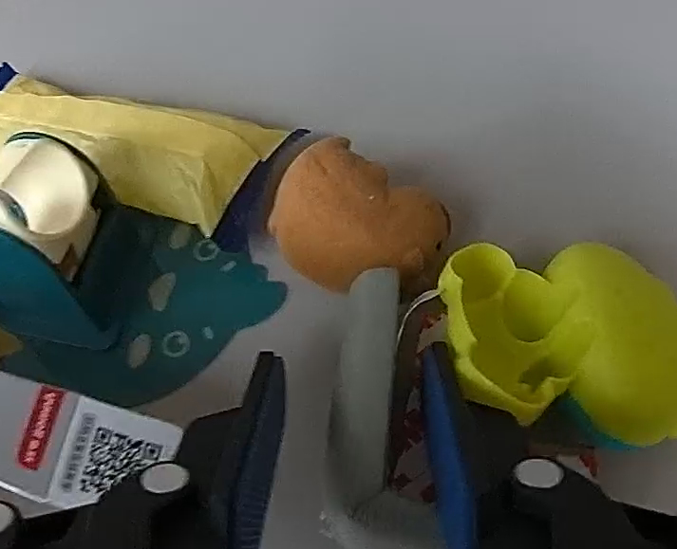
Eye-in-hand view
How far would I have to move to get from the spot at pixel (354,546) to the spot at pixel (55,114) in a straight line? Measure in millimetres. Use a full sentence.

The actual distance between the spot at pixel (354,546) and the spot at pixel (55,114) is close to 171 mm.

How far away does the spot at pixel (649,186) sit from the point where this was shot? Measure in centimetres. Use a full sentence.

Along the camera's viewing axis, the spot at pixel (649,186) is 17.1 cm out.

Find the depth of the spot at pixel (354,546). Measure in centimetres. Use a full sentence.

Along the camera's viewing axis, the spot at pixel (354,546) is 9.7 cm out.

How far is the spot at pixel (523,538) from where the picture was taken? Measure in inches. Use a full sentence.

The camera sees the spot at pixel (523,538) at a depth of 2.8 in.

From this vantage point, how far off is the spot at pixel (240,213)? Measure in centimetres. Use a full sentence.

The camera sees the spot at pixel (240,213) at a depth of 16.2 cm.

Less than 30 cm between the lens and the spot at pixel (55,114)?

Yes.

